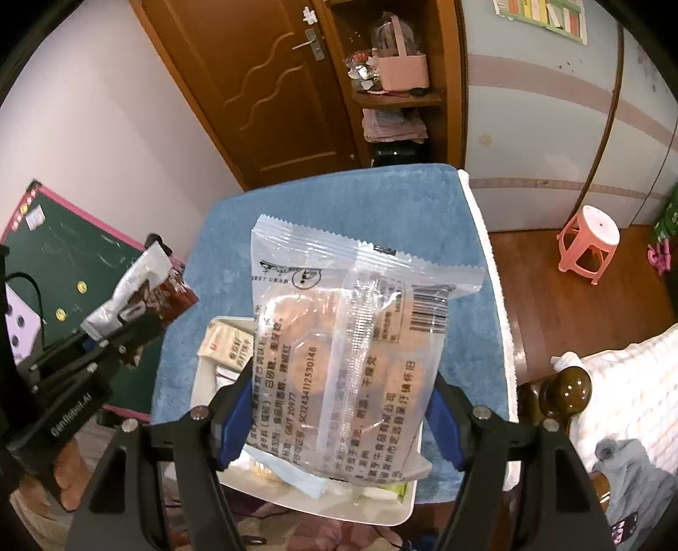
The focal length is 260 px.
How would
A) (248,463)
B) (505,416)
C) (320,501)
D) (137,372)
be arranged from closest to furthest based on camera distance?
(320,501) < (505,416) < (248,463) < (137,372)

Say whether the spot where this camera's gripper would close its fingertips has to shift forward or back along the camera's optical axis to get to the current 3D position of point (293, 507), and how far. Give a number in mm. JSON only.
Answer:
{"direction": "forward", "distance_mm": 87}

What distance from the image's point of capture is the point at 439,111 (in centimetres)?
69.5

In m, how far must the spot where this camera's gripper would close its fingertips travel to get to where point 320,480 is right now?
0.251

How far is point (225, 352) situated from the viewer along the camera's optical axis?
1.155 ft

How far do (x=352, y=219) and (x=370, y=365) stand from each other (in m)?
0.443

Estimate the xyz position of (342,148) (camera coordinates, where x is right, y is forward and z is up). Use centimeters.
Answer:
(1.8, 140.8, 87.8)

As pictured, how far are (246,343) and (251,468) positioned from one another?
207 millimetres

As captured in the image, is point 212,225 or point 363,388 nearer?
point 363,388

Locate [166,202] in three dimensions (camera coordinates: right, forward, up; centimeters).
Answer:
(-82.6, 98.5, 42.8)

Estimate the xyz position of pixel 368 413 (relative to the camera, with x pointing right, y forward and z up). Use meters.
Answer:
(0.011, 0.090, -0.045)

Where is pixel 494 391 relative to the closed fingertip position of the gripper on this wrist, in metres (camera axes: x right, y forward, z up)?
(0.216, 0.167, -0.102)

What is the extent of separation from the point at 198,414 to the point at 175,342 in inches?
20.20

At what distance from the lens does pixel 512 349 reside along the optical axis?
318mm

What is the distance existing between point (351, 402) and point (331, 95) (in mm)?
1475

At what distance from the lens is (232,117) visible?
1168 millimetres

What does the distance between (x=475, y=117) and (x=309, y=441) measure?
3.147ft

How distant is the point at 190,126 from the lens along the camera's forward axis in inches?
41.91

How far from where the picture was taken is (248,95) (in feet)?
3.445

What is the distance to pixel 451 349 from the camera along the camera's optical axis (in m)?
0.341

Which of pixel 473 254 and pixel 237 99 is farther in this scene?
pixel 237 99

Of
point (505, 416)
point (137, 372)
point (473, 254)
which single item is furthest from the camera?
point (137, 372)

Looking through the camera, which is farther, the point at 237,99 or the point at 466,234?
the point at 237,99

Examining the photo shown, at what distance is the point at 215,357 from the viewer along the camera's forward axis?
343 millimetres

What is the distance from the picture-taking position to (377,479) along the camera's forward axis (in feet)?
0.286

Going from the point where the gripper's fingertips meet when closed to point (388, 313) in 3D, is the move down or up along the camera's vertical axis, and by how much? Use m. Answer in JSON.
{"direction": "up", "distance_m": 0.029}

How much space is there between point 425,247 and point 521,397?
0.431m
